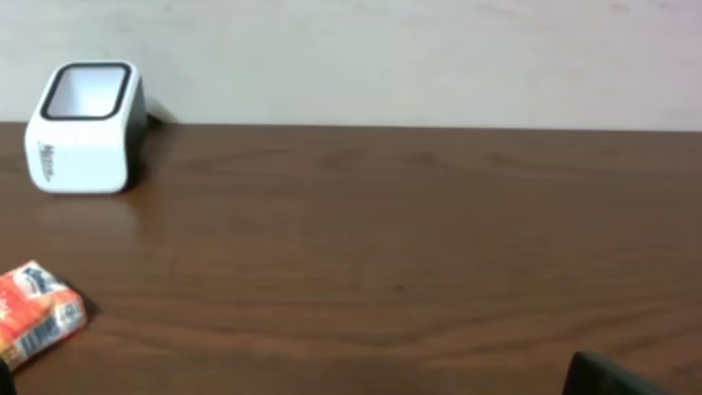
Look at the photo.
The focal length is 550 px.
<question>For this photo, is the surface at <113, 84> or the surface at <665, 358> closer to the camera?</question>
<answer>the surface at <665, 358></answer>
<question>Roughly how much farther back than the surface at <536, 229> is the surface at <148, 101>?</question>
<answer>around 13.4 centimetres</answer>
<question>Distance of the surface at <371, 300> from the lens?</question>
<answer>around 36.4 centimetres</answer>
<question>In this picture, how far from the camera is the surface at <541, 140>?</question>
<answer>around 59.5 centimetres</answer>
